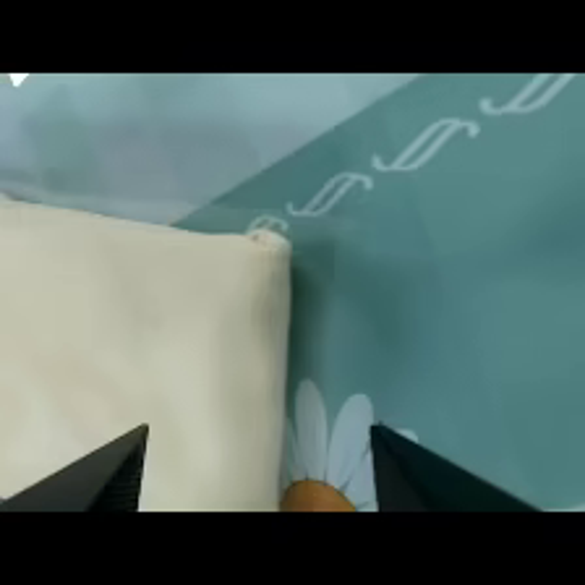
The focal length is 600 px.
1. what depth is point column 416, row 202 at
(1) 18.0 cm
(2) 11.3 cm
1
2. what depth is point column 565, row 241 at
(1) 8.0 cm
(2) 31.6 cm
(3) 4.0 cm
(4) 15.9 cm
4
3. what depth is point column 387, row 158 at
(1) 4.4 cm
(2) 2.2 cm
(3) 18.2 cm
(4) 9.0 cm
3
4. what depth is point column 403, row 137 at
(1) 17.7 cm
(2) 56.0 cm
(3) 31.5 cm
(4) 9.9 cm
1
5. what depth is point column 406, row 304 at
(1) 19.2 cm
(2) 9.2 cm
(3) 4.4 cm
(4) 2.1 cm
1
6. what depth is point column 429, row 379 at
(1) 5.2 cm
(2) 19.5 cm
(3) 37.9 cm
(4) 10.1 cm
2
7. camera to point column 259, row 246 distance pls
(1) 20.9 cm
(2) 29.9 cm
1
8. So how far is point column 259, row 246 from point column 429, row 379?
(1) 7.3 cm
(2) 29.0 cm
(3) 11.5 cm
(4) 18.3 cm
1
